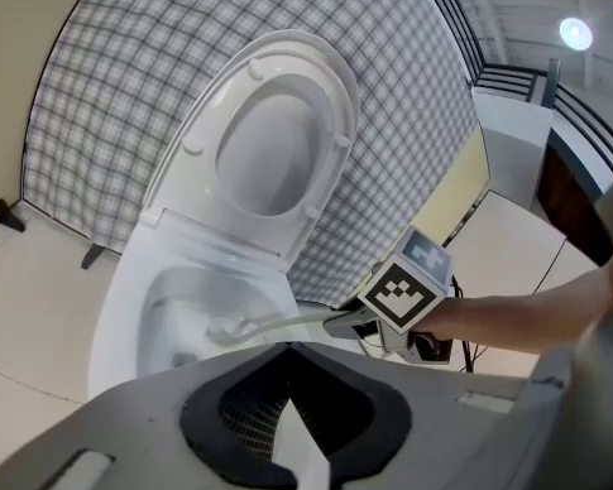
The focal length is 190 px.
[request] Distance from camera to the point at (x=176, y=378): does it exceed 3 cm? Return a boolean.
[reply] True
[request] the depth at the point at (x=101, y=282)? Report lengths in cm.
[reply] The point at (x=101, y=282) sits about 45.4 cm away.
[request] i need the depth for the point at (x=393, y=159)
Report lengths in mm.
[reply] It's roughly 857 mm from the lens.
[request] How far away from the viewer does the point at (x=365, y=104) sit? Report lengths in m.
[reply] That's 0.639 m.
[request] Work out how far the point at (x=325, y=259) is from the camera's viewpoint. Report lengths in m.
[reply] 1.052 m from the camera.
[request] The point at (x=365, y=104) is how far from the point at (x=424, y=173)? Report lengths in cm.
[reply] It comes to 59.1 cm.
